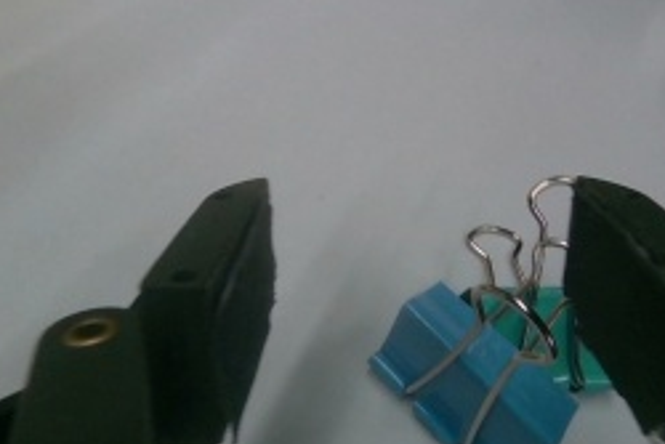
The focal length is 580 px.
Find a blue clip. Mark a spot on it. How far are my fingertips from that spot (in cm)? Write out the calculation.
Where the fingertips would meet: at (413, 224), depth ≈ 11.4 cm
Blue clip: at (496, 410), depth ≈ 12.4 cm
Forward = object depth − fingertip depth = 12.4 − 11.4 = 1.0 cm
Right of the fingertips ≈ 1.9 cm
Down from the fingertips ≈ 4.1 cm
Distance = √(forward² + right² + down²) = √(1.0² + 1.9² + 4.1²) = 4.6 cm
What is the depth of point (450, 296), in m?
0.135
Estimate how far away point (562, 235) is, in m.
0.190
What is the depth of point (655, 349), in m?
0.075
